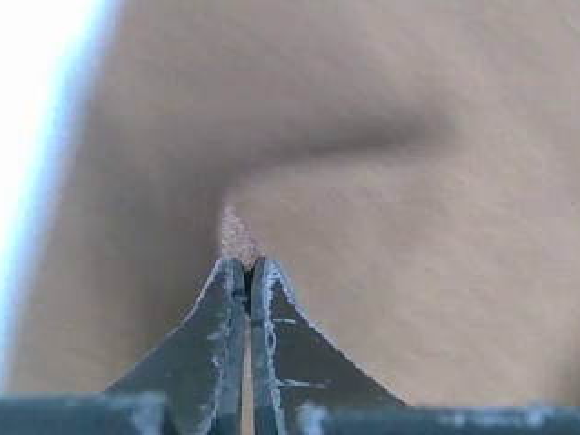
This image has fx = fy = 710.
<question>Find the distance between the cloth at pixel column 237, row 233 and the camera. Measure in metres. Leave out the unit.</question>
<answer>0.202</answer>
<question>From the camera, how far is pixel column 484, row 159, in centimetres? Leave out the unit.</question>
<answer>21.1</answer>
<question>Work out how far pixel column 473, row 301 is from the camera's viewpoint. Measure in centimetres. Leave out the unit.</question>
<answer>21.6</answer>
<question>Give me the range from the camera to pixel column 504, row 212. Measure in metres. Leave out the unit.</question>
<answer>0.214</answer>
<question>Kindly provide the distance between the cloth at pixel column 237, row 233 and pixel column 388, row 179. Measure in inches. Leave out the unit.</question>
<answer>1.9</answer>
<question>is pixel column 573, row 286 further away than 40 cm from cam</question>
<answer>No</answer>
